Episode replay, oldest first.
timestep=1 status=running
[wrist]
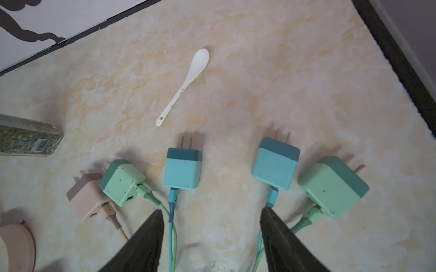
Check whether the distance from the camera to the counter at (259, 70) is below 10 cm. no
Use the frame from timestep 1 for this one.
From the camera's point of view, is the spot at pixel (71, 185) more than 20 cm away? yes
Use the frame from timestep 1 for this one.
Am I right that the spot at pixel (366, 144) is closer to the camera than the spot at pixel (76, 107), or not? yes
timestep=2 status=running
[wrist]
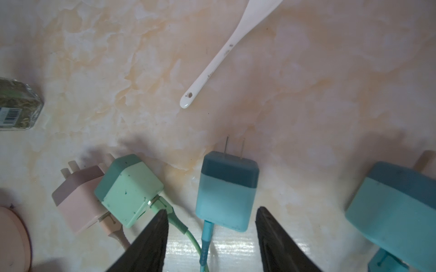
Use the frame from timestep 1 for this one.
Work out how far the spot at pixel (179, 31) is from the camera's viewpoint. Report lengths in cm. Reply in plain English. The camera is 25.7 cm from the spot at pixel (179, 31).
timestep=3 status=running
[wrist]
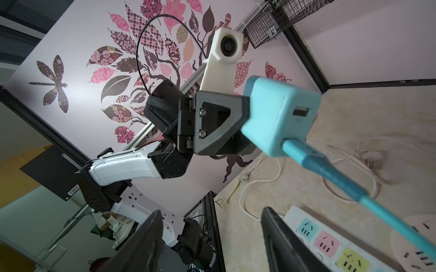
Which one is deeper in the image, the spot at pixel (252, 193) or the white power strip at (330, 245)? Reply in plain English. The spot at pixel (252, 193) lies farther out.
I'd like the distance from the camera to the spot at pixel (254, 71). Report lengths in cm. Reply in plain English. About 69.9 cm.
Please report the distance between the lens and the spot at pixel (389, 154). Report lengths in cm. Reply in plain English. Looks like 34.3 cm.
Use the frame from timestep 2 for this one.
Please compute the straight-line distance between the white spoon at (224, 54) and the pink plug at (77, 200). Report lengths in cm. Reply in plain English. Roughly 17.8 cm.
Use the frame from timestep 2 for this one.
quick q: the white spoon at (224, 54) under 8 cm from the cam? no
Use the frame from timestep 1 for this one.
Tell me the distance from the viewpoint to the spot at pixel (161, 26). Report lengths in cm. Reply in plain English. Roughly 26.7 cm.
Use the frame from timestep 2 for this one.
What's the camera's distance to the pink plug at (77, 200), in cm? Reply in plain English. 13.8 cm or so.
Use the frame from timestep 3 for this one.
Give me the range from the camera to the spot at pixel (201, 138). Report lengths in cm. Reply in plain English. It's roughly 15.7 cm from the lens.
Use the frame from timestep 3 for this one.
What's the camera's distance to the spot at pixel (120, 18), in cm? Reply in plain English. That's 60.5 cm.
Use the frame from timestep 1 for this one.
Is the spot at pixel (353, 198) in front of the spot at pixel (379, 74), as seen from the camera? yes
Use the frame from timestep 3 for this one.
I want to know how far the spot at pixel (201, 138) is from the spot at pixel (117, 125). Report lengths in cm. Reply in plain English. About 67.1 cm apart.
